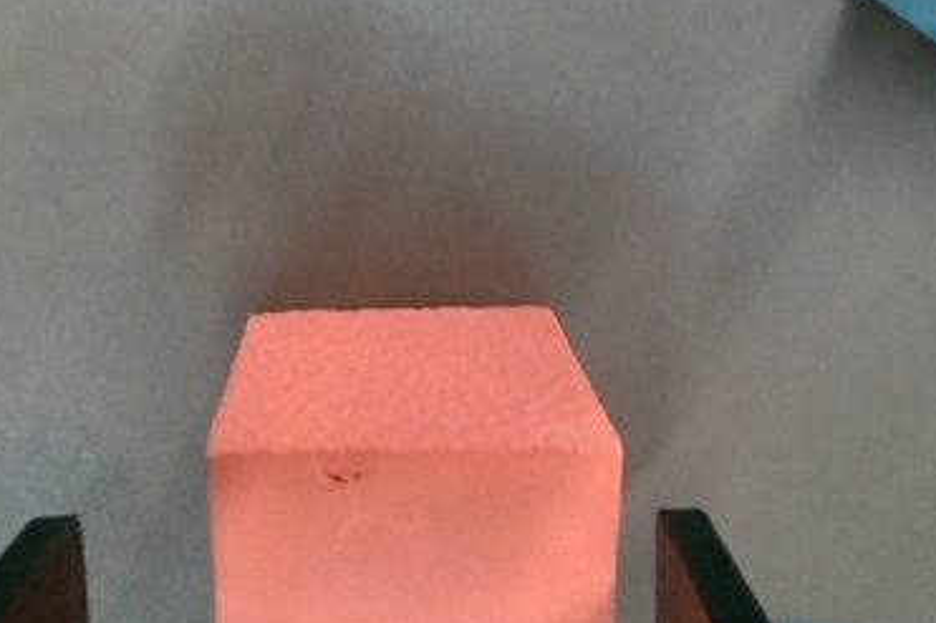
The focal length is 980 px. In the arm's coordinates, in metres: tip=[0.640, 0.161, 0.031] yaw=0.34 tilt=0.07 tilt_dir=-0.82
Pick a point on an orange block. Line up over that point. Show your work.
Orange block: pixel (409, 563)
Where the gripper would land: (370, 530)
Gap right in the picture ~ 0.006 m
Gap up in the picture ~ 0.008 m, after correcting for the viewing angle (in raw pixels, the point is below the landing spot)
Picture right, in the arm's axes = (cos(yaw), sin(yaw)) = (cos(0.34), sin(0.34)) = (0.943, 0.333)
Picture up, in the arm's axes = (-sin(yaw), cos(yaw)) = (-0.333, 0.943)
Move = gap right * picture right + gap up * picture up = 0.006 * (0.943, 0.333) + 0.008 * (-0.333, 0.943) = (0.003, 0.010) m
Target = tip + move = (0.640, 0.161) + (0.003, 0.010) = (0.643, 0.171) m
Length of the move = sqrt(0.003**2 + 0.010**2) = 0.010 m
Lined up before moving (within 0.02 m)? 0.010 < 0.02, so yes
